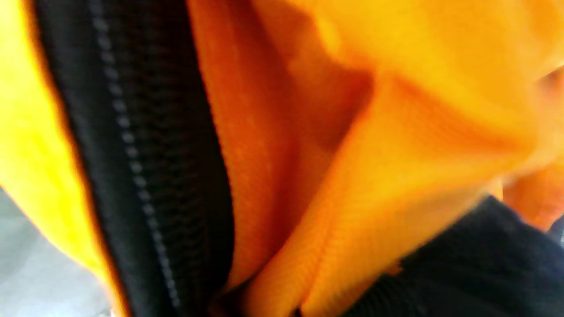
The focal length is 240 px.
The real-world distance between the spot at x=83, y=287 and the spot at x=84, y=303 is approximately 3.7 centimetres.
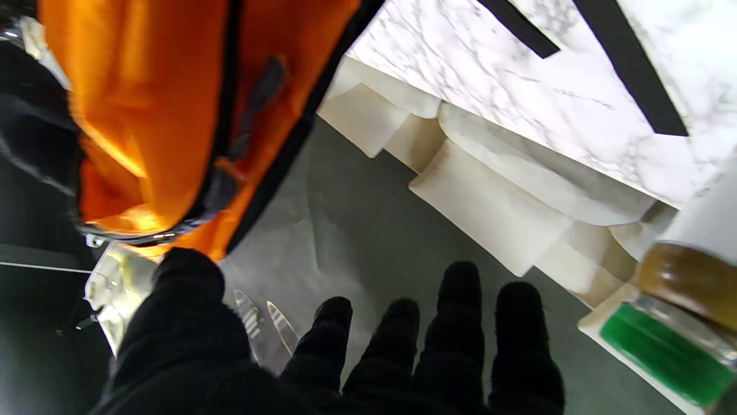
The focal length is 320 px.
The real-world distance between the spot at x=520, y=146 and the spot at x=539, y=248 is approximately 20.4 centimetres.
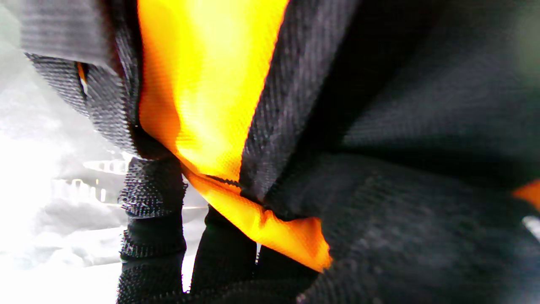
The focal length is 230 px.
The real-world distance between the spot at x=83, y=217 and the spot at x=70, y=232 is approximately 5.0 centimetres.
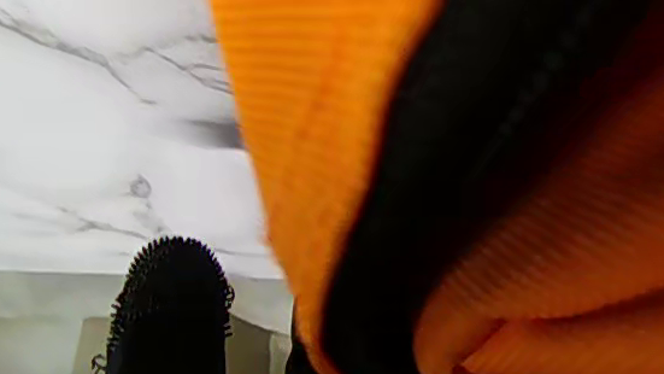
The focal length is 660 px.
The real-world distance between the spot at x=90, y=262 and the spot at x=47, y=225 is approximately 5.1 centimetres.
